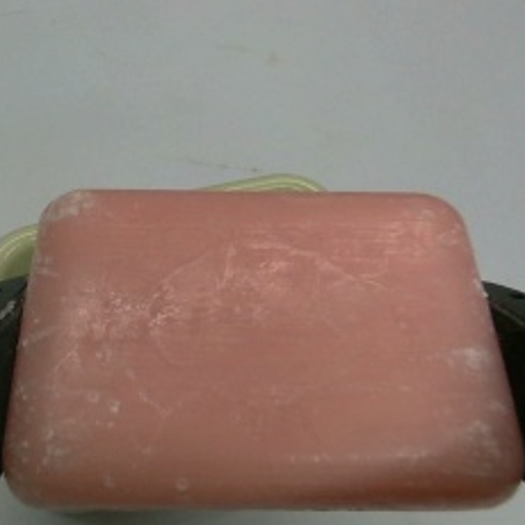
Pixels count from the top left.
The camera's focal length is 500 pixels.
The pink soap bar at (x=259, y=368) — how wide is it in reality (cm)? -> Roughly 4.9 cm.
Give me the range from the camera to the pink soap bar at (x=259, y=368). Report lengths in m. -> Roughly 0.073 m.
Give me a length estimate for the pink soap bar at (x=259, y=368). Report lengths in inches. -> Roughly 2.9 in.
